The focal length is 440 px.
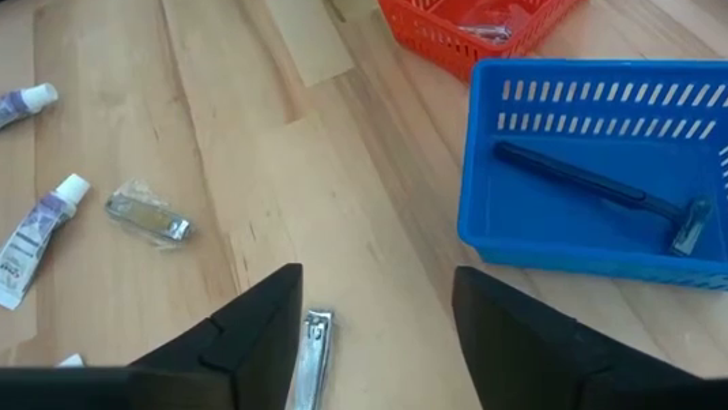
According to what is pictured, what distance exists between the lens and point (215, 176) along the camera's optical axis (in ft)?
1.03

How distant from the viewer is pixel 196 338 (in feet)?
0.22

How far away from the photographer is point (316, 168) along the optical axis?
0.30 m

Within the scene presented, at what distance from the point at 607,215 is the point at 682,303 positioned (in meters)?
0.06

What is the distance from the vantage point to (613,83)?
0.796 feet

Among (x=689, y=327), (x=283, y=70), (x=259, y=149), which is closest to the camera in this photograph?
(x=689, y=327)

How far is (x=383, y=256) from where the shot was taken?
269 millimetres

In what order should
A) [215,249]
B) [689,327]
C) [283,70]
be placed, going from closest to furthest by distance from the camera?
[689,327] < [215,249] < [283,70]

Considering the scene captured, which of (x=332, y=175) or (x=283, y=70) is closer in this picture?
(x=332, y=175)

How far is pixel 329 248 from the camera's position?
27.7 cm

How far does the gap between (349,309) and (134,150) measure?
0.22 m

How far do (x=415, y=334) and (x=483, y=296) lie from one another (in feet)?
0.55

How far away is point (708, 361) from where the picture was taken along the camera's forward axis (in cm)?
22.0

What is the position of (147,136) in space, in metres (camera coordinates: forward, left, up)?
(0.343, 0.173, 0.054)

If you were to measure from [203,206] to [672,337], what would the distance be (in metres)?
0.29

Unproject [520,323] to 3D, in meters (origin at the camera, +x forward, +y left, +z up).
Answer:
(0.075, -0.026, -0.020)

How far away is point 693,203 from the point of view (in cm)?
24.1

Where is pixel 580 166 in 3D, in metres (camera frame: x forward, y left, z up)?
(0.272, -0.131, 0.023)

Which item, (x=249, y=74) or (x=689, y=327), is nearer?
(x=689, y=327)

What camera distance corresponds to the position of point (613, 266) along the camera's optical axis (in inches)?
8.13

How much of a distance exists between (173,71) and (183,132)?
0.07 m

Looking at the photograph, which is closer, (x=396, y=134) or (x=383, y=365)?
(x=383, y=365)

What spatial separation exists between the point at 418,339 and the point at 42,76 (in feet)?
1.36
